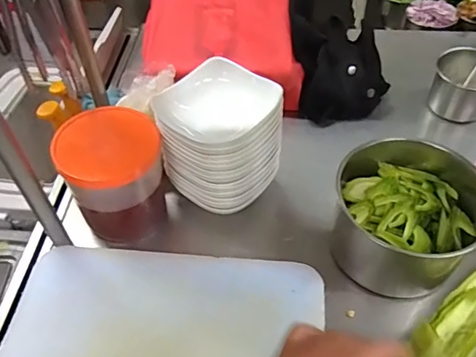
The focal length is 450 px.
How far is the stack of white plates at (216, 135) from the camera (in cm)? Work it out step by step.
Opposite edges: (216, 56), (216, 214)
True size ≈ 23.2 cm
Apparent size = 214 - 56 = 158 px
Depth = focal length · true size / apparent size = 450 · 23.2 / 158 = 66.1 cm
